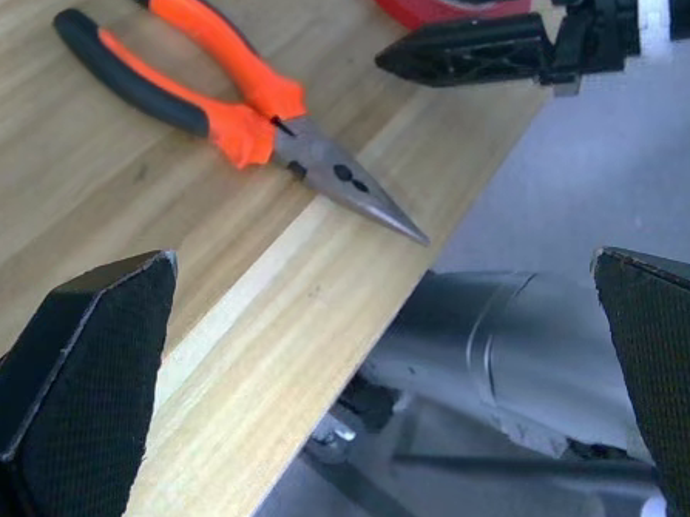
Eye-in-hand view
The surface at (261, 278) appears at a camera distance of 9.1 inches.
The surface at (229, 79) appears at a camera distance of 9.7 inches.
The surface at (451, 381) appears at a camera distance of 14.8 inches.
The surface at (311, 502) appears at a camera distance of 35.3 inches.
